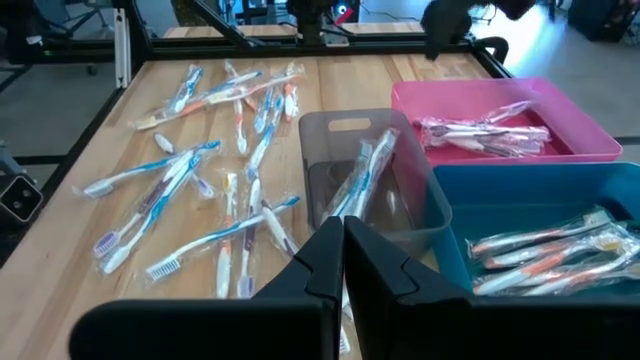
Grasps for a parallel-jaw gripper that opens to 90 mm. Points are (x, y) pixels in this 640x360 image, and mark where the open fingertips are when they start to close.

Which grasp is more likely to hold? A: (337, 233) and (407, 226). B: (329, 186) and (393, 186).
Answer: B

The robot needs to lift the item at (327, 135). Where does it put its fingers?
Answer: [[324, 196], [389, 190]]

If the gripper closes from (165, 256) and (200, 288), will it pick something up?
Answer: No

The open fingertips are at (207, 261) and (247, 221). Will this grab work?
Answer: No

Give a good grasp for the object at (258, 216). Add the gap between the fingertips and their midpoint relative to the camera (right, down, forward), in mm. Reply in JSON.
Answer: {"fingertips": [[212, 230], [228, 258]], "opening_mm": 46, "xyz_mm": [-112, 76, 369]}

